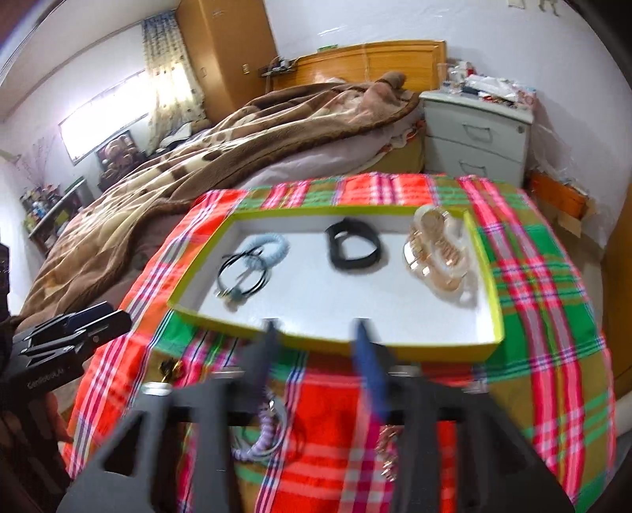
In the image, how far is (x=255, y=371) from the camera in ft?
0.250

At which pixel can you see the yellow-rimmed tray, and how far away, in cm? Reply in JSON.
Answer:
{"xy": [497, 315], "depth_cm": 12.8}

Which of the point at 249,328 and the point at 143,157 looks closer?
the point at 249,328

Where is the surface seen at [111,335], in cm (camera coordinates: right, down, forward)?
(-15.4, 5.3, 13.1)

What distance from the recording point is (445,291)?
0.589 ft

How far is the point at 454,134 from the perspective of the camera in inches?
25.25

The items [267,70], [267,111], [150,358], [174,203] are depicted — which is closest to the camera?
[150,358]

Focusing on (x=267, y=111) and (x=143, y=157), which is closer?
(x=267, y=111)

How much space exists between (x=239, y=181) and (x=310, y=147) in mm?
198

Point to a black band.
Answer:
[351, 248]

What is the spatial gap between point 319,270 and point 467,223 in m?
0.157

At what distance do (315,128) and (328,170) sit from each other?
0.136m

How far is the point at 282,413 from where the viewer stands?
145mm

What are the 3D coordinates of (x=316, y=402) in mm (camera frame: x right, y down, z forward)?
(2, 96, 150)

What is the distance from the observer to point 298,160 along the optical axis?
0.556 metres

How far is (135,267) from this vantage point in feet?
1.434

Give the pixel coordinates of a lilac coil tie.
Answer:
[264,439]

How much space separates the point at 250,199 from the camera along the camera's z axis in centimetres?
37.0

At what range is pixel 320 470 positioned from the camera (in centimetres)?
11.5

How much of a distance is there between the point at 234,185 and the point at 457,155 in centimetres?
73.2

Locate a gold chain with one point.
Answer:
[390, 454]
